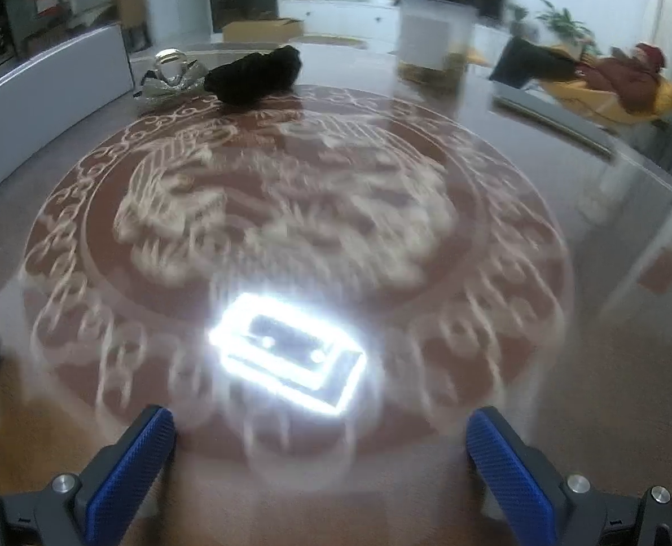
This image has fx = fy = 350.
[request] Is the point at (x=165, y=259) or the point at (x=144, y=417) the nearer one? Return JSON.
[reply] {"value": "point at (x=144, y=417)"}
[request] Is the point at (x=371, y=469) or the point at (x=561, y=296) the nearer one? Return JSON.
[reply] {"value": "point at (x=371, y=469)"}
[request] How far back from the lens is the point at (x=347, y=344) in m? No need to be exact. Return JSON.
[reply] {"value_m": 0.13}
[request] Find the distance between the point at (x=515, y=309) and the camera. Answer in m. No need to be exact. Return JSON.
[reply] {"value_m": 0.15}
